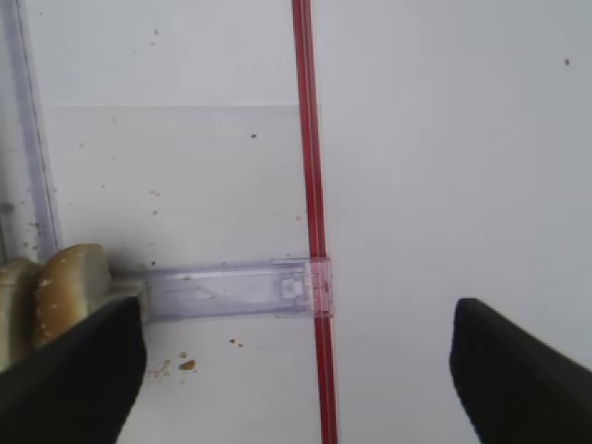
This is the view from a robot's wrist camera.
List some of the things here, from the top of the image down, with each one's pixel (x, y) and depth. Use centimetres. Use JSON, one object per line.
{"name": "clear plastic strip", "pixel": [15, 17], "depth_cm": 25.9}
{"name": "bread bun", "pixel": [18, 278], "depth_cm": 21.2}
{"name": "bread bun", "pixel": [76, 281], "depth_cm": 20.8}
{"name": "clear plastic strip", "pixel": [290, 288], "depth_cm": 28.7}

